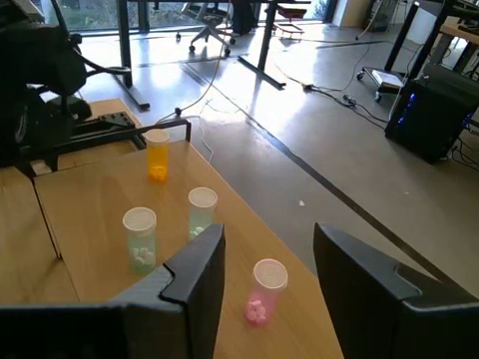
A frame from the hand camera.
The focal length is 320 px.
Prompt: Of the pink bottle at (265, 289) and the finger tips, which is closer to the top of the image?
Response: The finger tips

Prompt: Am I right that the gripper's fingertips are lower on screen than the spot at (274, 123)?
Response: Yes

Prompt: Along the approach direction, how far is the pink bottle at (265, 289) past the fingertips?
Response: 97mm

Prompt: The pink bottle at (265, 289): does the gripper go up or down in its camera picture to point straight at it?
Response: Down

